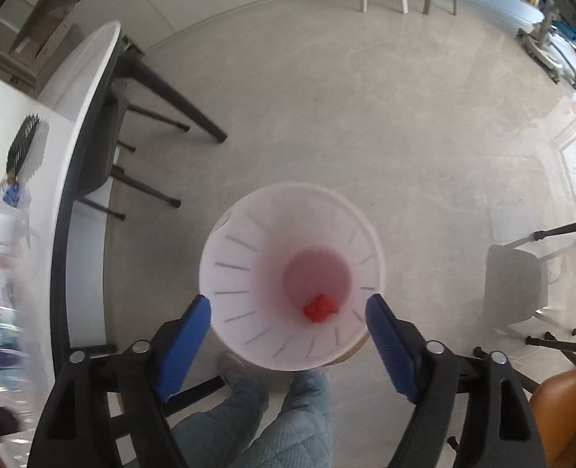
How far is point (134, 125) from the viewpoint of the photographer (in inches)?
47.39

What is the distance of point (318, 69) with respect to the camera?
92.2cm

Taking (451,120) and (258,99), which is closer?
(451,120)

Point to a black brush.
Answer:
(27, 144)

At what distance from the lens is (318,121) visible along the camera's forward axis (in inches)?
34.35

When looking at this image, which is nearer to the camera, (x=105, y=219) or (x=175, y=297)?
(x=175, y=297)

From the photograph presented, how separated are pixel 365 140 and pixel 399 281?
50.7cm

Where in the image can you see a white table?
(86, 93)

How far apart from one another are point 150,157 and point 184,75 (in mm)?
583

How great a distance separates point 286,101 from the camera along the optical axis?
928 millimetres

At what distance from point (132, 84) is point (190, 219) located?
1425 mm

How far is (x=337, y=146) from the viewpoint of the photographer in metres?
0.835

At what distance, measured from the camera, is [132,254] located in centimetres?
101.0

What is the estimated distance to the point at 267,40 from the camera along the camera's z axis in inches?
41.39

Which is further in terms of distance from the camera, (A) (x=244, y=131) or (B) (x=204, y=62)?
(B) (x=204, y=62)

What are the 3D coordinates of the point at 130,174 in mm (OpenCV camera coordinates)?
(-868, -332, 1119)

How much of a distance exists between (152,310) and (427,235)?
44.43 inches

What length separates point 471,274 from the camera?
2.135 ft

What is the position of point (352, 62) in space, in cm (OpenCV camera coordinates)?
(29.8, -79.1, 89.1)

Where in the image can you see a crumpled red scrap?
(320,309)

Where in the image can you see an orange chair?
(573, 410)
